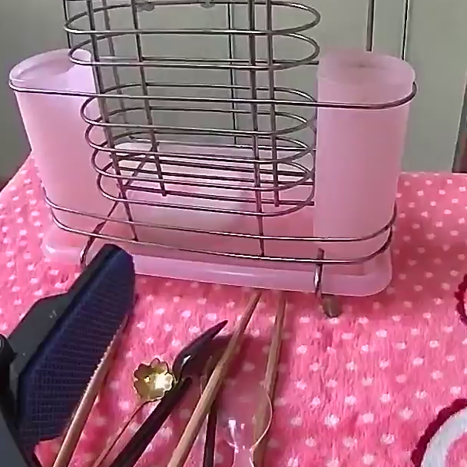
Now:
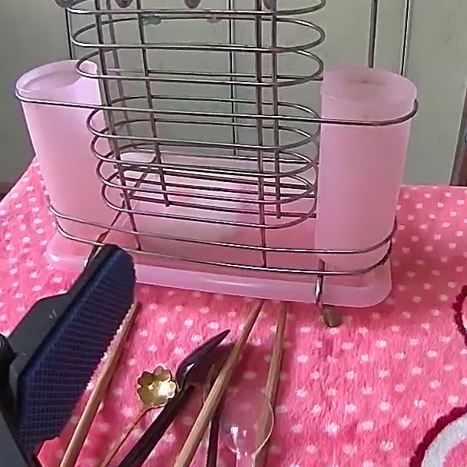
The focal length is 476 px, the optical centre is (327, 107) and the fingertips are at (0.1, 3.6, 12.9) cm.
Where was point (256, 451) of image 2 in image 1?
[254, 445]
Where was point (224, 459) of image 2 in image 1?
[222, 453]
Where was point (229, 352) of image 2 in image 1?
[226, 344]
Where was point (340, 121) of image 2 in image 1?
[337, 105]
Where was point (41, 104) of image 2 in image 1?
[35, 93]
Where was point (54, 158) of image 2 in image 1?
[48, 148]
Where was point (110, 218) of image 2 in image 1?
[107, 209]
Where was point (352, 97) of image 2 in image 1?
[349, 80]
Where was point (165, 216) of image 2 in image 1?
[162, 205]
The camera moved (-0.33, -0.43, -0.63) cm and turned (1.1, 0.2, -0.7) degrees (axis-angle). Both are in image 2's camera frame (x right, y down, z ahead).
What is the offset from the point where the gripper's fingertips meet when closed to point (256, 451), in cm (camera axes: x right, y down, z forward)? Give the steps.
Match in image 1: (254, 445)
Lens distortion: too large to triangulate
Estimated depth ≈ 21.3 cm
Right of the camera ≈ -4.0 cm
Down from the camera ≈ 19.3 cm
Offset = (right, down, depth) − fingertips = (-4.0, 19.3, 21.3) − (0.1, 3.6, 12.9) = (-4.1, 15.7, 8.4) cm
Between the fingers? no
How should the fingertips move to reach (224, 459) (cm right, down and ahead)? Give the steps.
Match in image 1: (222, 453)
Lens distortion: too large to triangulate
Estimated depth ≈ 21.1 cm
Right of the camera ≈ -5.9 cm
Down from the camera ≈ 20.1 cm
Offset = (right, down, depth) − fingertips = (-5.9, 20.1, 21.1) − (0.1, 3.6, 12.9) = (-6.0, 16.5, 8.2) cm
Between the fingers? no
